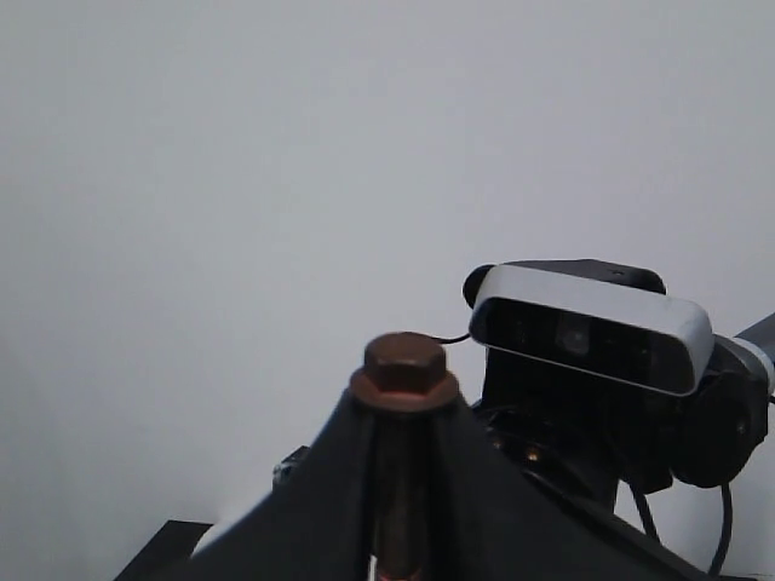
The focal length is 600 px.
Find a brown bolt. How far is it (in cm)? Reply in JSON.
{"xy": [405, 378], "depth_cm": 9.6}
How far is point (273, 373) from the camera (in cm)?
78.2
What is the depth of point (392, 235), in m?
0.71
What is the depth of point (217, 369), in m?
0.79
